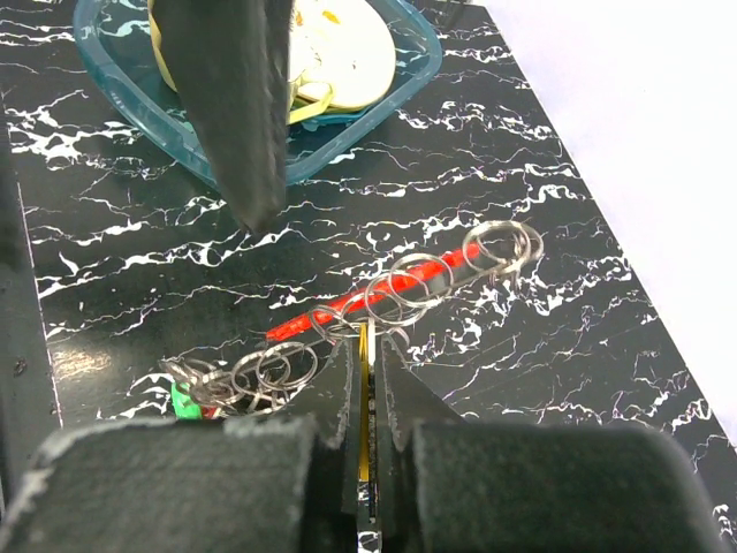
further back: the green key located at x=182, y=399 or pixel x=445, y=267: Pixel x=445, y=267.
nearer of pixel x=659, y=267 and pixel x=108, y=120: Pixel x=108, y=120.
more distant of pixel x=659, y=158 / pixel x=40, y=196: Pixel x=659, y=158.
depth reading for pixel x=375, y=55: 54.8 centimeters.
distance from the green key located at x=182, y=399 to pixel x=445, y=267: 30.0 centimeters.
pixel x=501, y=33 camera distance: 77.3 centimeters.
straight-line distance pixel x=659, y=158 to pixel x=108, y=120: 66.1 centimeters.
